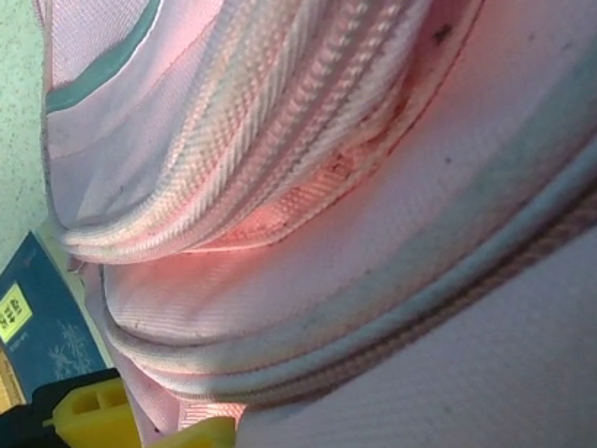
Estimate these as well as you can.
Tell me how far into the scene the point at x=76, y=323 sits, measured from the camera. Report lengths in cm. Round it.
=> Approx. 41cm
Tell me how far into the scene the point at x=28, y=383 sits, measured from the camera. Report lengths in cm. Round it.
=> Approx. 50cm
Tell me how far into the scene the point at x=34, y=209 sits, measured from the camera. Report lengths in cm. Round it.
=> Approx. 44cm
